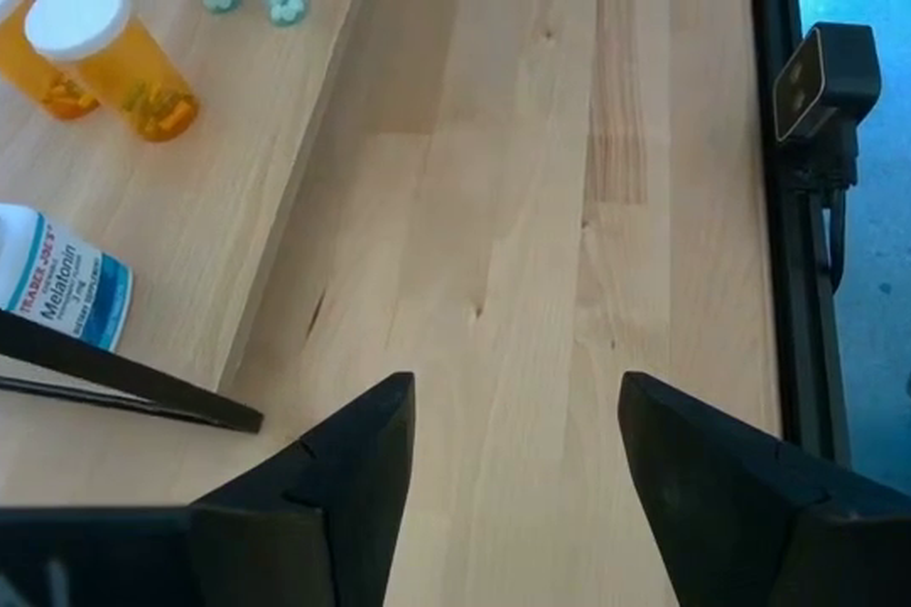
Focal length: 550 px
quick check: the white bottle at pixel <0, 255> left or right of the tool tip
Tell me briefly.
The white bottle at pixel <0, 255>? left.

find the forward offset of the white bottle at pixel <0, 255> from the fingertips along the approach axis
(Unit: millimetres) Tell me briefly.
Approximately 94 millimeters.

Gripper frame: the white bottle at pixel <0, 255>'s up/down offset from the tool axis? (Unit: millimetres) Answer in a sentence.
I'd say 7 millimeters up.

